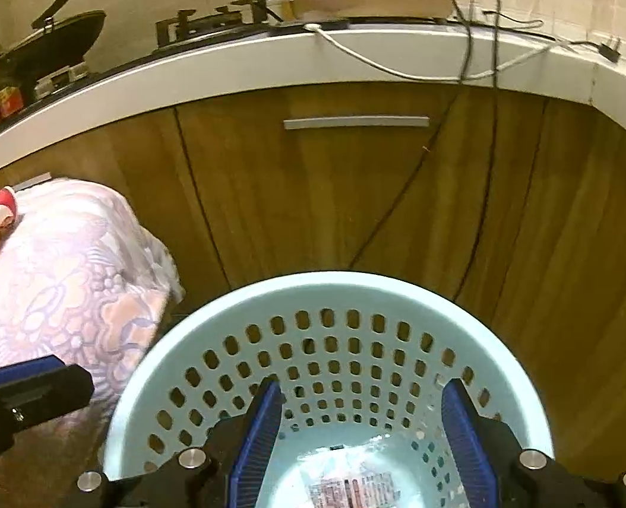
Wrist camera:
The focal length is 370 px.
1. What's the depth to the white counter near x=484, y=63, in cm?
26.8 cm.
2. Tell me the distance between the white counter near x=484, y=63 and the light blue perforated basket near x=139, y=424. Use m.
Approximately 0.392 m.
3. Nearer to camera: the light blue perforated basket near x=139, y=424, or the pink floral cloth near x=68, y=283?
The light blue perforated basket is in front.
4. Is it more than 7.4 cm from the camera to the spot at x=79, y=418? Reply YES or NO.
YES
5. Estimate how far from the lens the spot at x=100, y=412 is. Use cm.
Close to 20.0 cm.
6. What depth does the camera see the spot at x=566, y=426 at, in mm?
Estimated at 337 mm.
